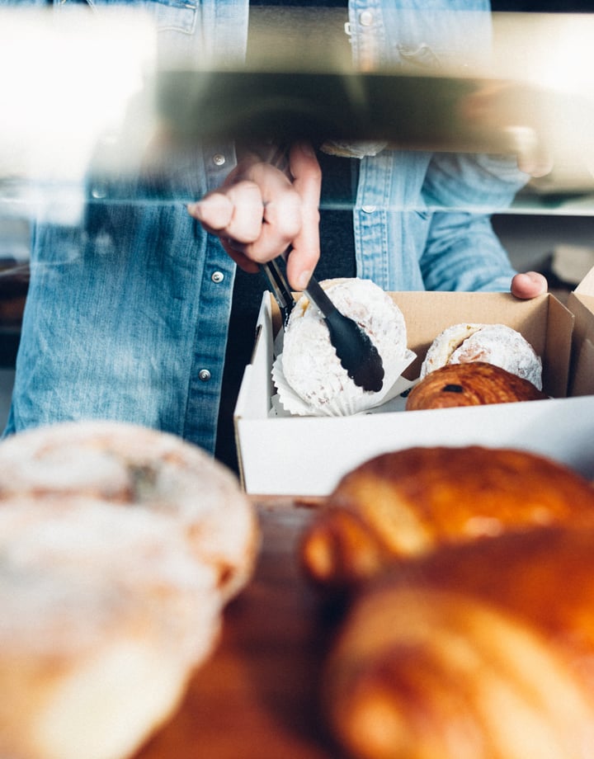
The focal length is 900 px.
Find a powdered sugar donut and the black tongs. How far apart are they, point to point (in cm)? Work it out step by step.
Powdered sugar donut: at (321, 355), depth ~ 63.4 cm
Black tongs: at (336, 322), depth ~ 62.6 cm
Difference in the image plane ~ 2.6 cm
Depth difference = 63.4 - 62.6 = 0.8 cm
Distance = sqrt(difference in the image plane**2 + depth difference**2) = sqrt(2.6**2 + 0.8**2) = 2.7 cm
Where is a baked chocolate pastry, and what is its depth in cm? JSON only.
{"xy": [470, 388], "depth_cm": 57.6}
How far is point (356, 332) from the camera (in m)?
0.63
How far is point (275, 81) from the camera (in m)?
0.49
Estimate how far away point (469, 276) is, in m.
0.87
